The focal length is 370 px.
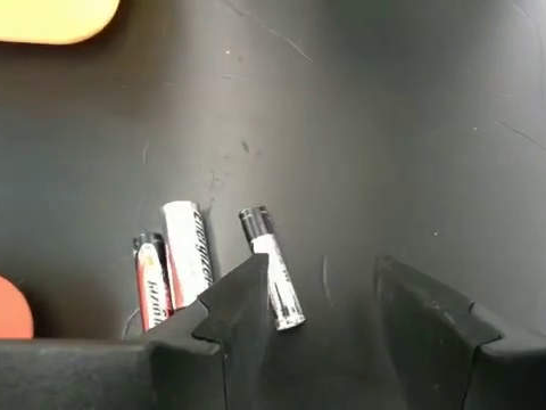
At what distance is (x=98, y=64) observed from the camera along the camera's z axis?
18.3 cm

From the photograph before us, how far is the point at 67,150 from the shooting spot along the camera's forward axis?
0.557ft

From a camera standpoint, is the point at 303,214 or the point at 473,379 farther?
the point at 303,214

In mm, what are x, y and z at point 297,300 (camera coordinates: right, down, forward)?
(9, 36, 140)

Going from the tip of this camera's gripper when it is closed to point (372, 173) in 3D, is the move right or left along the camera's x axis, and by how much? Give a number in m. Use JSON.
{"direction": "right", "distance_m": 0.028}

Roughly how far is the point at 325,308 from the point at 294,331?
1.5cm

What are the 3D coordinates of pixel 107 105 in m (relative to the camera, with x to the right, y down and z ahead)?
(-0.077, -0.047, 0.176)

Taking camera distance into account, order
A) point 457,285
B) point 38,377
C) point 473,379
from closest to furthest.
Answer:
point 38,377, point 473,379, point 457,285

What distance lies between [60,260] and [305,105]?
123mm

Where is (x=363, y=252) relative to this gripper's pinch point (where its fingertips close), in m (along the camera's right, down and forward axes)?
(0.022, -0.001, 0.039)

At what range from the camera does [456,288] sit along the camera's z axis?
141mm

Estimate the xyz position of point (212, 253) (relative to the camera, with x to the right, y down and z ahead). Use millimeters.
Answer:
(-24, 19, 147)

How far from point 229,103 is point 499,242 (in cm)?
13.1

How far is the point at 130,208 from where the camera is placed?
0.521 feet

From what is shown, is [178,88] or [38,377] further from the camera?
[178,88]

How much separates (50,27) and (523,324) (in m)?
0.230

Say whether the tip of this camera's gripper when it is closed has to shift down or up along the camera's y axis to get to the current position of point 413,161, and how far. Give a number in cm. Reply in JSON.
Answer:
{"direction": "up", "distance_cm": 4.0}

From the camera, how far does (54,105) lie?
0.582ft

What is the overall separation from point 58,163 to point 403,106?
0.516ft

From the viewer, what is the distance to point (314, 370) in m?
0.132

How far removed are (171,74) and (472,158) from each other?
14.3 centimetres

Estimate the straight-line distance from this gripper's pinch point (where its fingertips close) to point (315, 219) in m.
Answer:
0.047

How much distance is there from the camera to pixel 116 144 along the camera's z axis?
6.67 inches

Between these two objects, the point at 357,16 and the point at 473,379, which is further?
the point at 357,16

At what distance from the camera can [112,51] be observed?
184 millimetres

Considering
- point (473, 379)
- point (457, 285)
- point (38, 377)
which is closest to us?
point (38, 377)

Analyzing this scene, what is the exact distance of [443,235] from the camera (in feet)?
0.486
